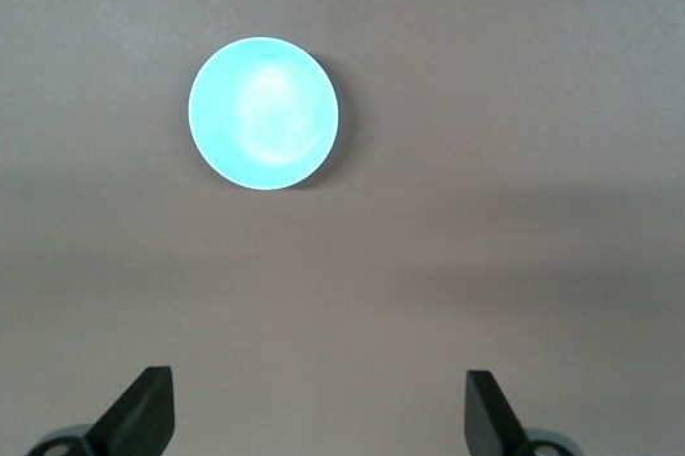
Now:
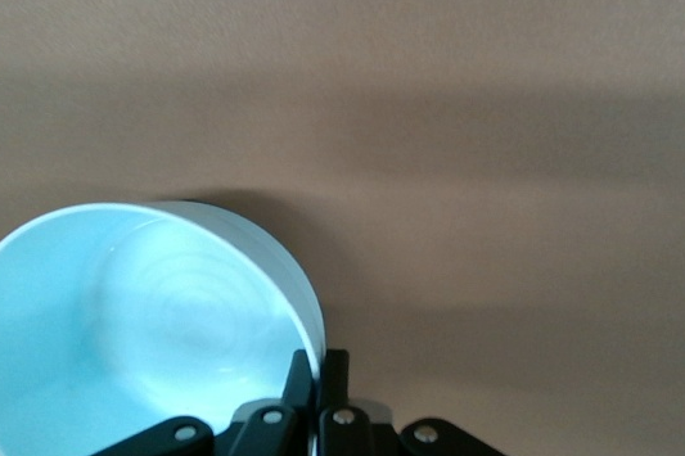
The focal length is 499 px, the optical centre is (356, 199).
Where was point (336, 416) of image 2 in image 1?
on the gripper
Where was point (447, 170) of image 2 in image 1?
[373, 48]
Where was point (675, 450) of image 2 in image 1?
[482, 177]
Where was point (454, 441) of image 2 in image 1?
on the gripper
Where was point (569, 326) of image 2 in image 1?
[429, 117]
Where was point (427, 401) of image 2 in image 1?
[370, 156]
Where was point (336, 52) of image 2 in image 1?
[327, 0]
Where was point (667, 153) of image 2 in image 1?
[461, 38]
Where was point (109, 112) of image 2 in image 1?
[236, 27]
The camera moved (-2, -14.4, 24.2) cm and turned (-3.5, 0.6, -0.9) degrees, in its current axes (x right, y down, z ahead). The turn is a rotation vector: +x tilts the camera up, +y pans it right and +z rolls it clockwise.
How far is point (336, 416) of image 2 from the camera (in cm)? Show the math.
Match in image 1: it moves with the camera, so can't triangulate
Estimated depth ≈ 11.7 cm
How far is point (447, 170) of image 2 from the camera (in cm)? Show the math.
Match in image 1: (373, 48)
Lens distortion: small
Without the rotation = (373, 48) rotated by (3.5, -0.6, 0.9) degrees = (371, 14)
Parallax in y = 14 − 170 = -156 px
Pixels from centre = 14 − 199 = -185 px
Depth = (focal length × move down − pixels from centre × move ahead) ÷ parallax = (499 × (-14.4) − (-185) × 24.2) ÷ (-156) = (-7185.6 − (-4477)) ÷ (-156) = -2708.6 ÷ (-156) = 17.4 cm
